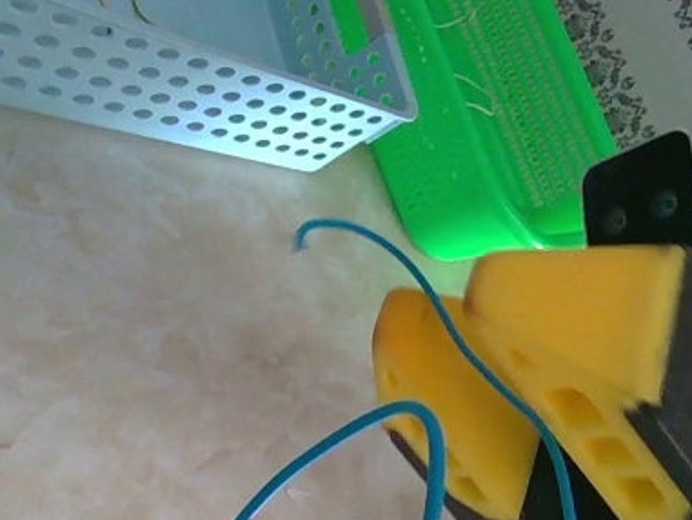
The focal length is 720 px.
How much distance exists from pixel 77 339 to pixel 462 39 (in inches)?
20.10

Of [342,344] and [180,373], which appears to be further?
[342,344]

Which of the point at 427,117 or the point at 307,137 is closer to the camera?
the point at 307,137

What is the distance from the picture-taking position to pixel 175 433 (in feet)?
1.062

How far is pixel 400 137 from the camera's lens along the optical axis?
0.496 meters

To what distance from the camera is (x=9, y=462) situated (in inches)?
10.72

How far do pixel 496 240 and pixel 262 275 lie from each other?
0.512 feet

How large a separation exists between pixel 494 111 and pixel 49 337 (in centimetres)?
49.2

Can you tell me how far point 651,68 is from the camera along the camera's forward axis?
746 millimetres

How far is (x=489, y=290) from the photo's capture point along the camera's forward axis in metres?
0.133

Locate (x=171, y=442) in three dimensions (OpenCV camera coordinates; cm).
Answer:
(-7.7, 8.2, 32.1)

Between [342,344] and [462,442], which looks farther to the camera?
[342,344]

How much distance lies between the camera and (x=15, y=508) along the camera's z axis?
266 mm

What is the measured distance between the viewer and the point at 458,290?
0.539m

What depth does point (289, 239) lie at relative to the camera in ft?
1.416

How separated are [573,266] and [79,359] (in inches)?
9.42

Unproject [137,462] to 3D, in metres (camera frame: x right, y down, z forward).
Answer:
(-0.088, 0.086, 0.305)
